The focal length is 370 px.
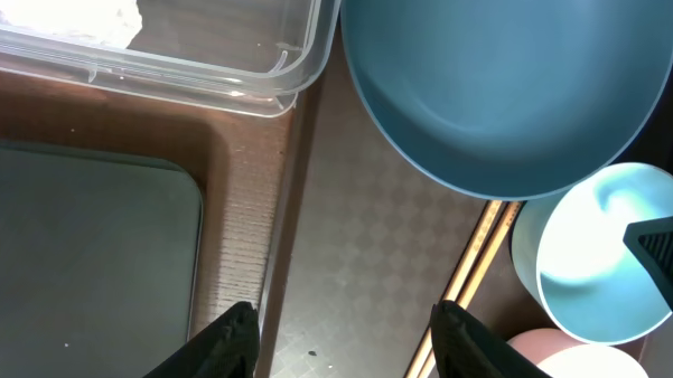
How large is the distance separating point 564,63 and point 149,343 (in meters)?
0.339

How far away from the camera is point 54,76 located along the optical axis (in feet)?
0.704

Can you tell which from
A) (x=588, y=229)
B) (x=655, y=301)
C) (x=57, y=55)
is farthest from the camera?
(x=588, y=229)

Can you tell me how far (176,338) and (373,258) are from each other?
14.2 cm

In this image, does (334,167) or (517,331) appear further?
(517,331)

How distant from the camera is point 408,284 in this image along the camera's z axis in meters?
0.258

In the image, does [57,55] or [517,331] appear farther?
[517,331]

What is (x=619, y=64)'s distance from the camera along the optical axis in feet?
0.732

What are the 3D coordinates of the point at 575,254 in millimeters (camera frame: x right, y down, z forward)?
(183, 50, 274)

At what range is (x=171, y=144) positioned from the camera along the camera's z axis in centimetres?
22.8

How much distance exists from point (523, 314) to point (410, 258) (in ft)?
0.341

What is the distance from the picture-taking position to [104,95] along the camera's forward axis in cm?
22.0

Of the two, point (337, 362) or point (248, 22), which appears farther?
point (337, 362)

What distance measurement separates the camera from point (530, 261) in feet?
0.758

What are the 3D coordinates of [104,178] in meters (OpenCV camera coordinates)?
(-0.142, -0.006, 0.224)

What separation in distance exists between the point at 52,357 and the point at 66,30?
0.662ft

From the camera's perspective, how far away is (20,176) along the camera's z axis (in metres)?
0.218

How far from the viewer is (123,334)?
236mm

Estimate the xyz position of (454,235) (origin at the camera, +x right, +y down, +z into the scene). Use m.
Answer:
(0.084, 0.033, 0.259)

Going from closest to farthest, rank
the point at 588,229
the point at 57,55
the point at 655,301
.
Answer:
the point at 57,55
the point at 655,301
the point at 588,229

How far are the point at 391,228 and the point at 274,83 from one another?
0.406ft

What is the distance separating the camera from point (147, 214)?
0.230 metres

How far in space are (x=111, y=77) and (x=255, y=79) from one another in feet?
0.278
